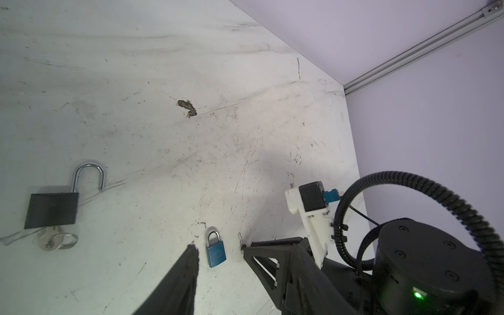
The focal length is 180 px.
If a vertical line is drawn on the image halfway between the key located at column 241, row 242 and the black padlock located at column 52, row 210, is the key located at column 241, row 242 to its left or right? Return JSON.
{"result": "right"}
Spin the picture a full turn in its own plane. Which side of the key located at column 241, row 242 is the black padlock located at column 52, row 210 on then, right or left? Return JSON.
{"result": "left"}
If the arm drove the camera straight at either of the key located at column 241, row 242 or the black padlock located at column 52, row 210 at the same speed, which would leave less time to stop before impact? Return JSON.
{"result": "the black padlock"}
